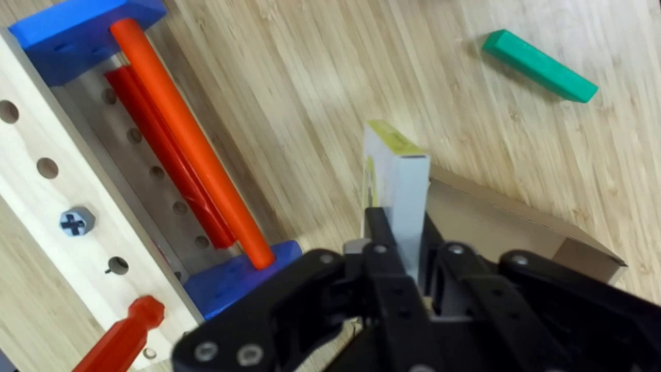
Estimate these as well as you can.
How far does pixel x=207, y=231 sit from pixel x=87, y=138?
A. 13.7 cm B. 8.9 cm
A

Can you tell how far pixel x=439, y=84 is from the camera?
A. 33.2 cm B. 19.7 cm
A

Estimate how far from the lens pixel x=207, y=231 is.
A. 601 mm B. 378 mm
B

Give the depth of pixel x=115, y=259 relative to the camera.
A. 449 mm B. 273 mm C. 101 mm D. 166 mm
B

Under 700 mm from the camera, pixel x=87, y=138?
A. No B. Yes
B

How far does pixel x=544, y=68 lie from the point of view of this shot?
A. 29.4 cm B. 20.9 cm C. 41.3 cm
A

